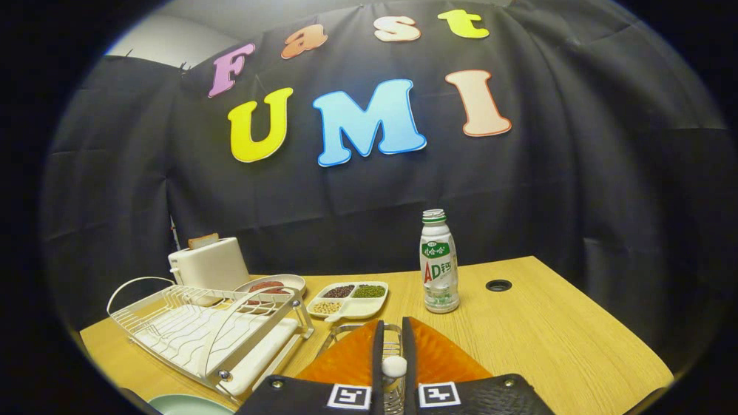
**Which way, right or left, should you tell someone standing behind the camera and facing the same way to turn so the white toaster is straight ahead?**
left

**If the arm picks up the small bottle @ <437, 245> and sets it down on the white toaster, is its sideways motion in the image rightward?**
no

